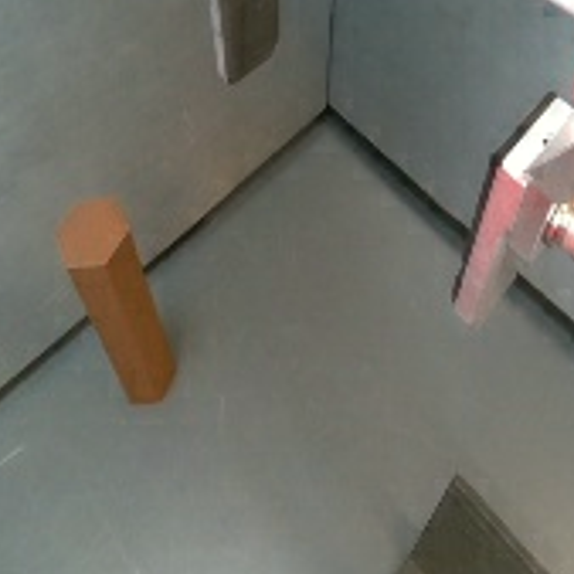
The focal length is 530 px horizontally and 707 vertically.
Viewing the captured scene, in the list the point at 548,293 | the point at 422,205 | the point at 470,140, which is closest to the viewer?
the point at 548,293

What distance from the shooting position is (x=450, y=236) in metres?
0.358

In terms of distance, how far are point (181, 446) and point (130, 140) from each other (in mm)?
137

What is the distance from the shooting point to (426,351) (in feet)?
1.048

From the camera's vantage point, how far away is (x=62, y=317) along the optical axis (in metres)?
0.325

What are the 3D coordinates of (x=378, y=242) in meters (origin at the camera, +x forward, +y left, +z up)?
(0.358, -0.062, 0.022)

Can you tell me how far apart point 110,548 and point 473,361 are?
8.51 inches

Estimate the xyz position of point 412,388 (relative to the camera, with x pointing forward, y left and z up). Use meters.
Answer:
(0.309, -0.074, -0.045)

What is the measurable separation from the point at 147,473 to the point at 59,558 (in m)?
0.051

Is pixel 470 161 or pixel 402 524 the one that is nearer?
pixel 402 524

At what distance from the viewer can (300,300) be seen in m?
0.340

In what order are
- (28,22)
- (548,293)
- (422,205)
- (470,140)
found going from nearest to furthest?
(28,22), (548,293), (470,140), (422,205)

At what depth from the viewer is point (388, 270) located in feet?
1.139

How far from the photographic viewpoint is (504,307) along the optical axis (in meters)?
0.331

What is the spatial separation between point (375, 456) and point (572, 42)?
21.5 cm

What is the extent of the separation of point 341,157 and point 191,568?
23.4cm

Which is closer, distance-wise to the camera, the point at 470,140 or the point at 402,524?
the point at 402,524

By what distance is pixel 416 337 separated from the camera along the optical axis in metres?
0.324

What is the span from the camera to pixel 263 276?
0.349 m

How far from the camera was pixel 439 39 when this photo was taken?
0.352m

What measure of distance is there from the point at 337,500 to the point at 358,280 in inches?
4.32

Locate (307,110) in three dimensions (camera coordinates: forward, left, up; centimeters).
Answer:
(40.2, -1.6, 10.1)

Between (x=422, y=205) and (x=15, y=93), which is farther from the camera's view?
(x=422, y=205)
